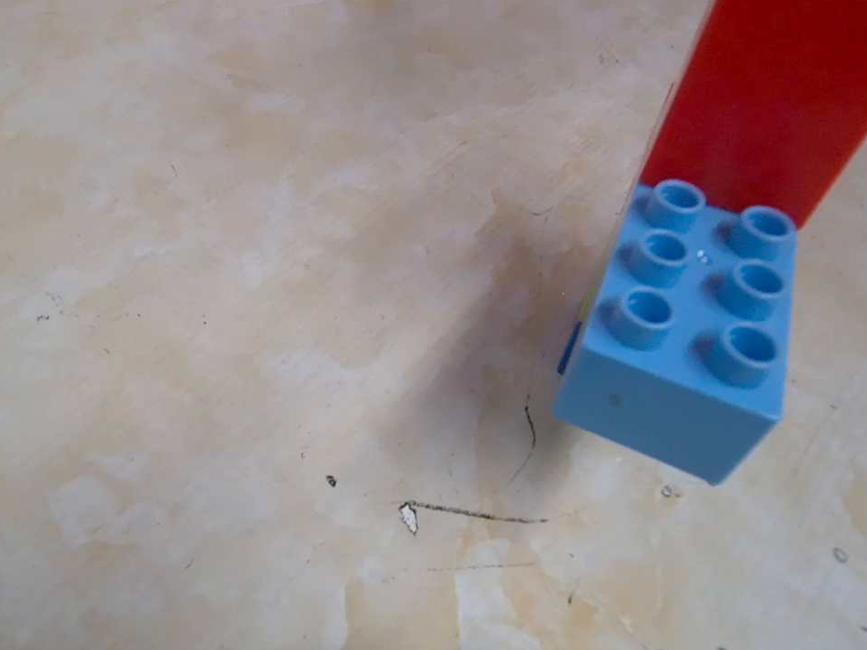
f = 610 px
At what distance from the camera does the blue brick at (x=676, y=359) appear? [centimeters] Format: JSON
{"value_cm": 10.0}
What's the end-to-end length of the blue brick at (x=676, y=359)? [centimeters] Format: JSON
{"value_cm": 4.7}
